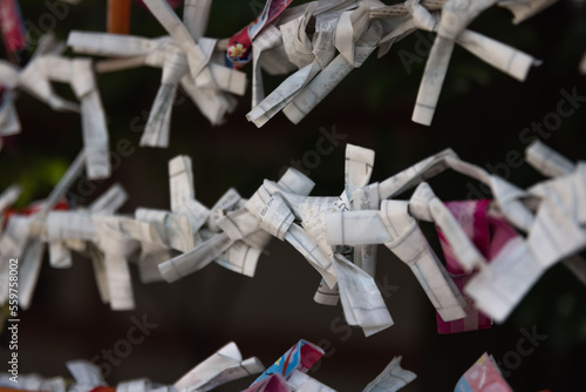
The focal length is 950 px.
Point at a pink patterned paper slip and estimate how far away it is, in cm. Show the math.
Location: (485, 244)
Edges: (461, 331), (482, 200)
Size in the image = sqrt((482 - 461)^2 + (331 - 200)^2) = 133 px
True size: about 5.8 cm
Depth = focal length * true size / size in the image = 950 * 5.8 / 133 = 41.4 cm
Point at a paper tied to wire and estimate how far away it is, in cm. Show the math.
Location: (236, 235)
Edges: (167, 281), (312, 182)
Size in the image = sqrt((312 - 167)^2 + (281 - 182)^2) = 176 px
True size: about 9.6 cm
Depth = focal length * true size / size in the image = 950 * 9.6 / 176 = 51.8 cm
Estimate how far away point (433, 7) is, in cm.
43.8
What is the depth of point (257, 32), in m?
0.492
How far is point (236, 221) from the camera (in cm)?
51.1
